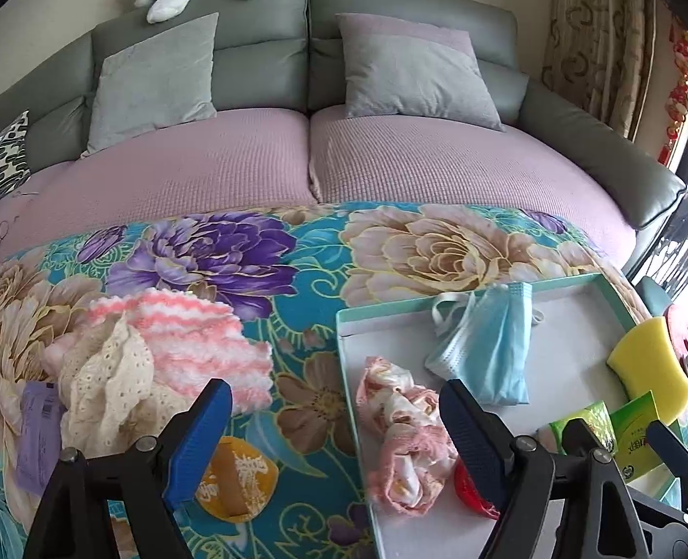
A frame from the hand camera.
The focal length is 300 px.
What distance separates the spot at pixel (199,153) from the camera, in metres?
0.444 metres.

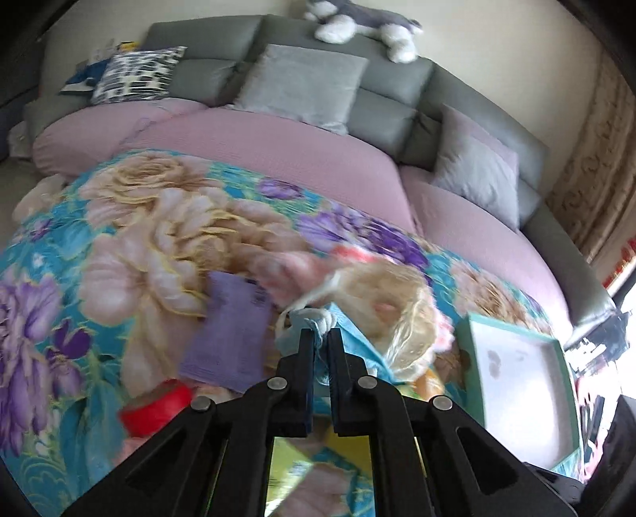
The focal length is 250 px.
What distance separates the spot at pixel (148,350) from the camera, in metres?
0.157 metres.

